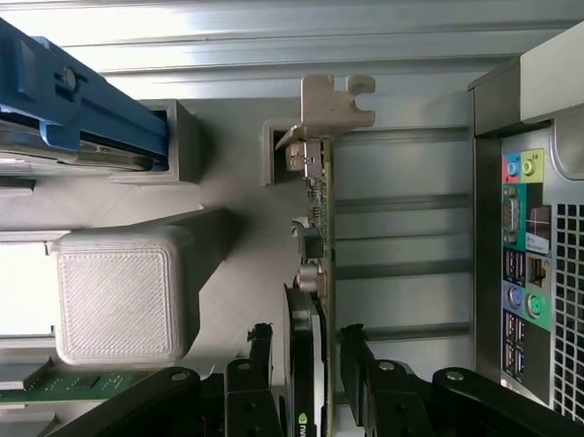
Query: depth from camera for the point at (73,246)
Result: Approximately 77 millimeters.
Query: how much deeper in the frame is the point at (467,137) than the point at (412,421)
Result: Something like 144 millimeters.
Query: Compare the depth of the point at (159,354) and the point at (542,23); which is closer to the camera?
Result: Pretty sure it's the point at (159,354).
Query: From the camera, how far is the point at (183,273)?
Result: I'd say 81 millimeters.
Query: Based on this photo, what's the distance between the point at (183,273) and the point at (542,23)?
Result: I get 250 millimeters.
